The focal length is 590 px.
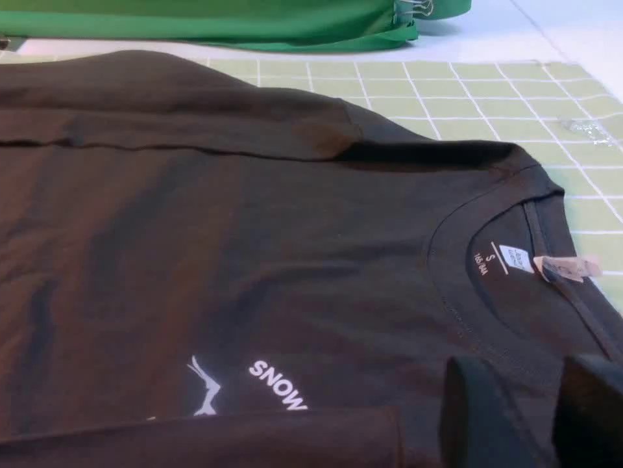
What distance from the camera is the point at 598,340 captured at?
0.950ft

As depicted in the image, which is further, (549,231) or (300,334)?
(549,231)

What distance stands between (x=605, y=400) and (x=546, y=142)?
40.1cm

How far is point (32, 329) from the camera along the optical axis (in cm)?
28.4

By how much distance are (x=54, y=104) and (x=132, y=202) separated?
0.137 metres

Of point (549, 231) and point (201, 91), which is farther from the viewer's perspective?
point (201, 91)

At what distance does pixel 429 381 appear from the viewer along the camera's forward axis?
26.8cm

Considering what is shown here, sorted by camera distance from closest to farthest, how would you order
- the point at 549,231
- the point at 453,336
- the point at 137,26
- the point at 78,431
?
the point at 78,431
the point at 453,336
the point at 549,231
the point at 137,26

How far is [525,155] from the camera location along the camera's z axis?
0.410 m

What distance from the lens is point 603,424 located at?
0.092m

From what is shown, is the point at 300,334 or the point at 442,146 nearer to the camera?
the point at 300,334

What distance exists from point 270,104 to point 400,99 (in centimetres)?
12.3

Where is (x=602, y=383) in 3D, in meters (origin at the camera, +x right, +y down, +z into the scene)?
(0.047, 0.024, 0.095)

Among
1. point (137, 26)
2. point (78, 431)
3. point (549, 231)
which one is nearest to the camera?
point (78, 431)

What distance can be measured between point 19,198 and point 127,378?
172 mm

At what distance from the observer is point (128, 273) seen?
1.042 ft

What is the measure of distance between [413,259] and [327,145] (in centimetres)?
12.7

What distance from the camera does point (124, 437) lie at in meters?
0.240

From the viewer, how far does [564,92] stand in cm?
52.9

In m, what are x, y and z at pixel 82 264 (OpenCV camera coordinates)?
(-0.125, 0.017, 0.323)

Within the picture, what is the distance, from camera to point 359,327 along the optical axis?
29.4 centimetres

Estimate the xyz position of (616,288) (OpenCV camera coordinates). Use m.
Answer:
(0.167, 0.030, 0.322)

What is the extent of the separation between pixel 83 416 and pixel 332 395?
10.6 cm
